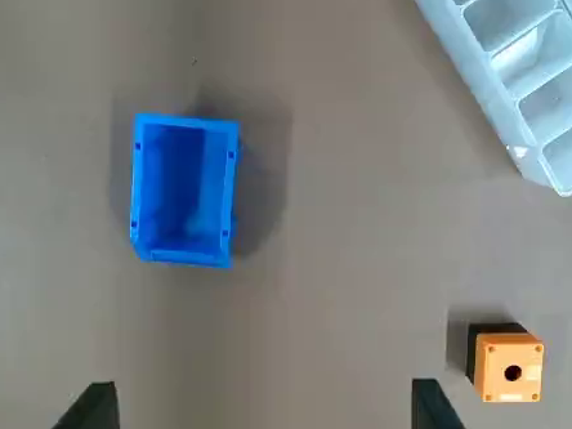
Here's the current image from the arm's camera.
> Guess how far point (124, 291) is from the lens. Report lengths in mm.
Maybe 661 mm.
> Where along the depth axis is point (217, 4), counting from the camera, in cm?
Looks like 59.2 cm.
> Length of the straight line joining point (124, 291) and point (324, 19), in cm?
Around 42.8 cm, point to point.
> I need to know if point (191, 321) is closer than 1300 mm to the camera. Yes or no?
Yes
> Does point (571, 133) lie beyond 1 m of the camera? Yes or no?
No
